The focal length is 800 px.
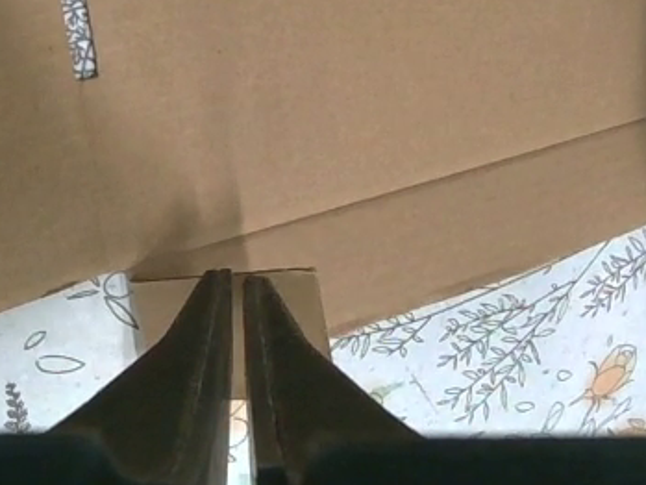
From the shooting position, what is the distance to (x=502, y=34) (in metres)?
0.18

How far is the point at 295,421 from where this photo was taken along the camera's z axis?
0.08 meters

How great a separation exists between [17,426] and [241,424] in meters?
0.10

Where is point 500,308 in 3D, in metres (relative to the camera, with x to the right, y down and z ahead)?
(0.047, 0.017, 0.222)

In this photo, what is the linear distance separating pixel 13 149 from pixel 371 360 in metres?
0.11

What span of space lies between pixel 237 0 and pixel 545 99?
0.279 feet

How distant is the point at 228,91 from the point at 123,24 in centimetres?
2.5

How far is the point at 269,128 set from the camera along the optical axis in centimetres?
16.3

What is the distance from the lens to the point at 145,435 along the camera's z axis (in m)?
0.08

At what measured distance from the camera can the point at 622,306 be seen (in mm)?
249

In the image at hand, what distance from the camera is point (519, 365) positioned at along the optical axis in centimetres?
23.5

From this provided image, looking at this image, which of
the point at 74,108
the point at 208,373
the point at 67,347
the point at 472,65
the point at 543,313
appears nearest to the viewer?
the point at 208,373

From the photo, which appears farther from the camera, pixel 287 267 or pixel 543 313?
pixel 543 313

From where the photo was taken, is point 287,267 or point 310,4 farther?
point 287,267

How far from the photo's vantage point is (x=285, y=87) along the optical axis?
0.531 feet

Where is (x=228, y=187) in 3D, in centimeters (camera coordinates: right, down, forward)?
(-2.0, -1.1, 16.4)

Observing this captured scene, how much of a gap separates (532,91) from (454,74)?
2.4 centimetres

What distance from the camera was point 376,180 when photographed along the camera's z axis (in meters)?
0.18

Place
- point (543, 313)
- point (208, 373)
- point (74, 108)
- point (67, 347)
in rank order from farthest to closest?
1. point (543, 313)
2. point (67, 347)
3. point (74, 108)
4. point (208, 373)

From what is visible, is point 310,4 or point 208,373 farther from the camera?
point 310,4

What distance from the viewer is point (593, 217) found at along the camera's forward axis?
0.722ft

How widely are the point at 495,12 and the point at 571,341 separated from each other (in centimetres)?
10.7

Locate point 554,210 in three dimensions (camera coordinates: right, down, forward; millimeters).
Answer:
(59, -9, 212)
